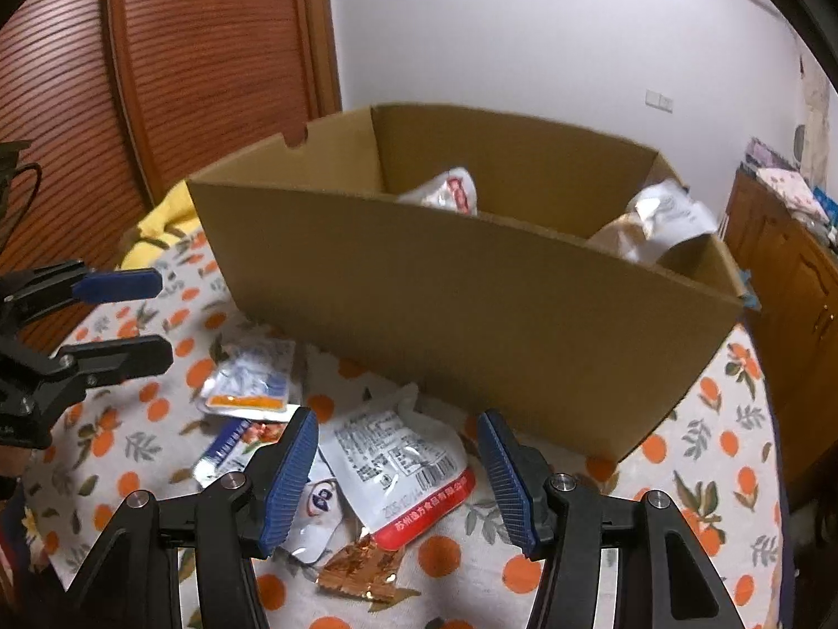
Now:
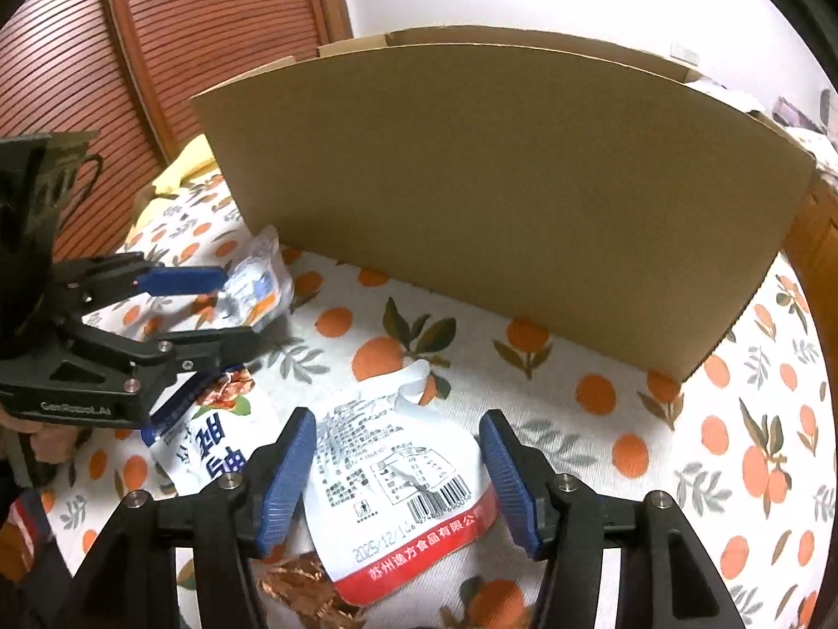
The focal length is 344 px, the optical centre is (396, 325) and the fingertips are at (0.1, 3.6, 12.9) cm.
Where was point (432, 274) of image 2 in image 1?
[403, 367]
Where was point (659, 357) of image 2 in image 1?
[598, 442]
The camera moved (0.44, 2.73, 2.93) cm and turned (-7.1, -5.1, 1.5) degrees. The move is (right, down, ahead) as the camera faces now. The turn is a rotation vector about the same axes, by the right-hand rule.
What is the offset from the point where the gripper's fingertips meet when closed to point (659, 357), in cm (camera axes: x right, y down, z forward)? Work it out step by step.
In image 1: (598, 442)
Lens distortion: too large to triangulate
Estimated depth ≈ 11.6 cm
Right of the camera ≈ 11.4 cm
Down from the camera ≈ 1.4 cm
Offset = (right, down, depth) - fingertips = (11.4, 1.4, 11.6) - (0.1, 3.6, 12.9) = (11.3, -2.2, -1.3) cm
Would the fingertips close on that exact spot? no
